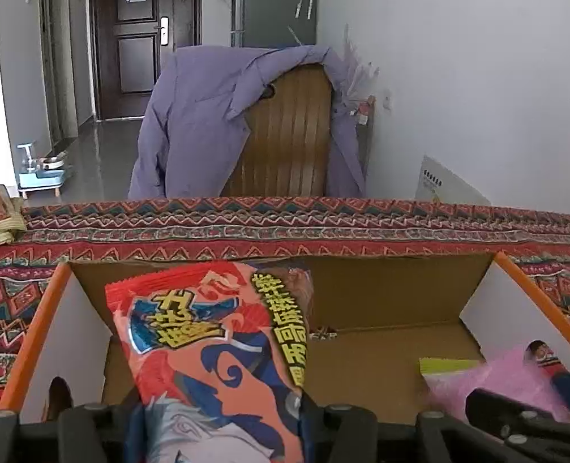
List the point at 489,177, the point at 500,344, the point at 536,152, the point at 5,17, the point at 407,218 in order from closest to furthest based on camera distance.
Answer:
the point at 500,344 < the point at 407,218 < the point at 536,152 < the point at 489,177 < the point at 5,17

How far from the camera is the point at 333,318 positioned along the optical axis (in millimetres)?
310

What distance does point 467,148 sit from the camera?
123.5cm

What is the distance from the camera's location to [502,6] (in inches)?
37.88

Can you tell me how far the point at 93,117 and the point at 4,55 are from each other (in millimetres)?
2132

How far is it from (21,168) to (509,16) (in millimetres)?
2697

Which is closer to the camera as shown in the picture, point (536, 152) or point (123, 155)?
point (536, 152)

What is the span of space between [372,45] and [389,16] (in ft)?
0.759

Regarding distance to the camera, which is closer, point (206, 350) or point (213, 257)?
point (206, 350)

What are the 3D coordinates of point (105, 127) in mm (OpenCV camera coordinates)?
(-1754, -1091, 3880)

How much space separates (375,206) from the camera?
0.559 meters

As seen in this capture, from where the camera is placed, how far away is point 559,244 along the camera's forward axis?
527 mm

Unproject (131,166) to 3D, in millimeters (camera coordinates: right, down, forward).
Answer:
(-1099, -491, 2910)

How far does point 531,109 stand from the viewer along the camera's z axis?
0.931 meters

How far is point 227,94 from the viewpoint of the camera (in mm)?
1004

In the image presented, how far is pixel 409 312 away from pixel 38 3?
337.8 cm

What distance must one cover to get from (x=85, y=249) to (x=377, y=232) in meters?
0.324

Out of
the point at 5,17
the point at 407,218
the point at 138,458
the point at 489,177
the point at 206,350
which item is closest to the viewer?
the point at 138,458

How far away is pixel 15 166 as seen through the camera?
7.391 ft

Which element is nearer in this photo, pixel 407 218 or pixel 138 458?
pixel 138 458

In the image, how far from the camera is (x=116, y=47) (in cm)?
395.5

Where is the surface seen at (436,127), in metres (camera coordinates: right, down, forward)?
(0.543, -0.378, 1.413)

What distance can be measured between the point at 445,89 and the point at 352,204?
1.016m
